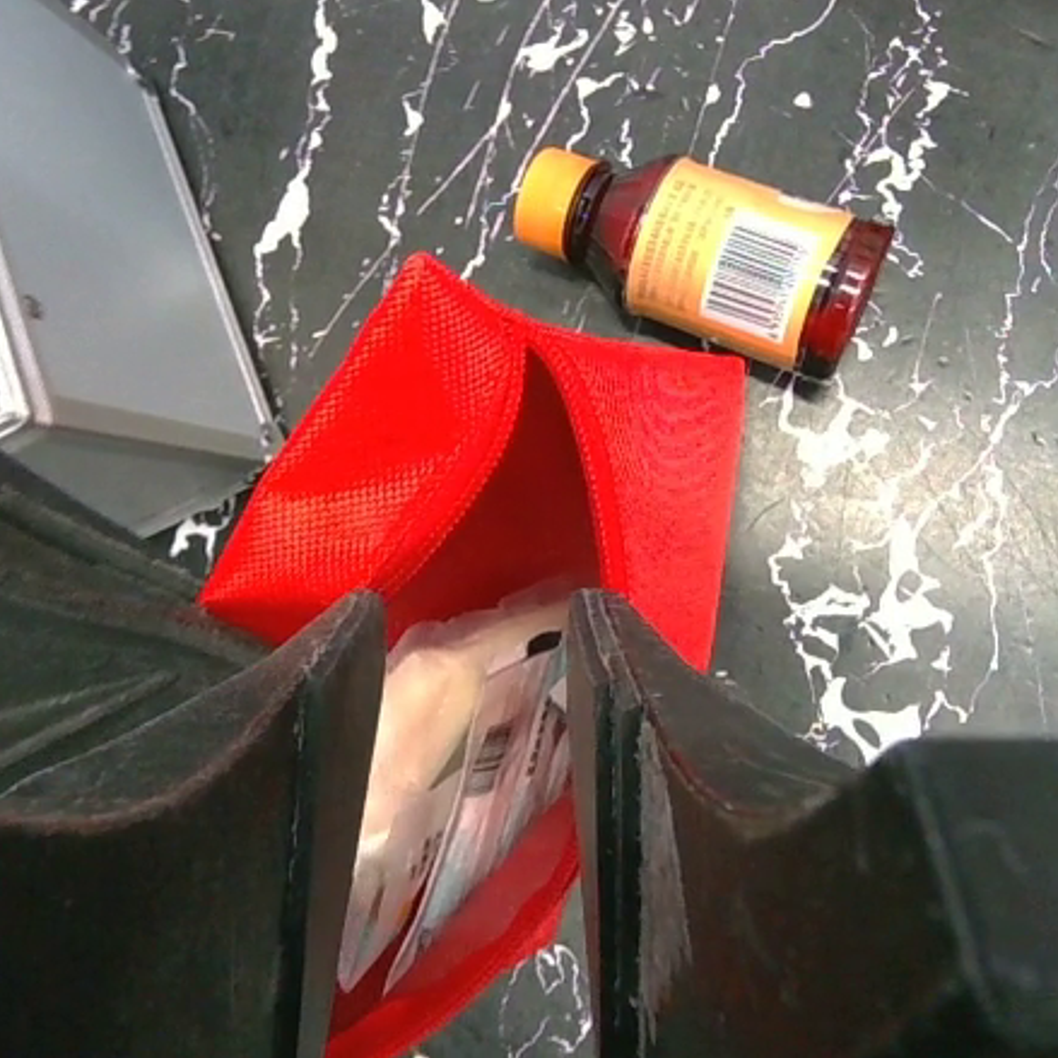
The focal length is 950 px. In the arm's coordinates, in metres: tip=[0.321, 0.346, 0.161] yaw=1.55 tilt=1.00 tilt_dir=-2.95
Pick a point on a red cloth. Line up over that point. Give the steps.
Red cloth: pixel (488, 454)
Going straight down, the gripper lands at: (571, 600)
Gap right in the picture ≈ 0.001 m
Gap up in the picture ≈ 0.025 m
Picture right, in the arm's axes = (cos(yaw), sin(yaw)) = (cos(1.55), sin(1.55)) = (0.021, 1.000)
Picture up, in the arm's axes = (-sin(yaw), cos(yaw)) = (-1.000, 0.021)
Move = gap right × picture right + gap up × picture up = 0.001 × (0.021, 1.000) + 0.025 × (-1.000, 0.021) = (-0.025, 0.002) m
Target = tip + move = (0.321, 0.346) + (-0.025, 0.002) = (0.296, 0.348) m
Length of the move = √((-0.025)² + 0.002²) = 0.025 m
Lined up to begin with (within 0.02 m)? 0.025 ≥ 0.02, so no
